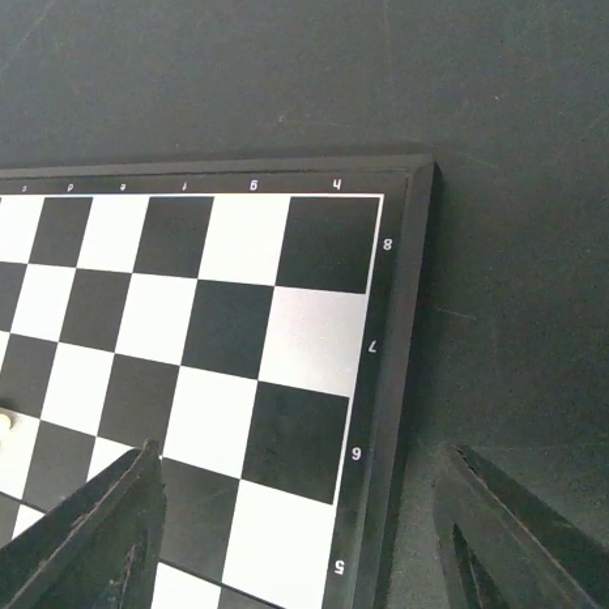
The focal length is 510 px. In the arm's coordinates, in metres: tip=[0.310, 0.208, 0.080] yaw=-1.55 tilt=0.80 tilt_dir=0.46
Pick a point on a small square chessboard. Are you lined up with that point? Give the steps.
Small square chessboard: at (214, 311)
Going straight down, the gripper lands at: (378, 460)
Gap right in the image ~ -0.055 m
Gap up in the image ~ 0.049 m
Image right, in the arm's axes = (cos(yaw), sin(yaw)) = (cos(-1.55), sin(-1.55)) = (0.021, -1.000)
Image up, in the arm's axes = (-sin(yaw), cos(yaw)) = (1.000, 0.021)
Move = gap right * image right + gap up * image up = -0.055 * (0.021, -1.000) + 0.049 * (1.000, 0.021) = (0.048, 0.056) m
Target = tip + move = (0.310, 0.208) + (0.048, 0.056) = (0.358, 0.264) m
Length of the move = sqrt(0.048**2 + 0.056**2) = 0.074 m
Lined up (within 0.02 m)? 0.074 >= 0.02, so no
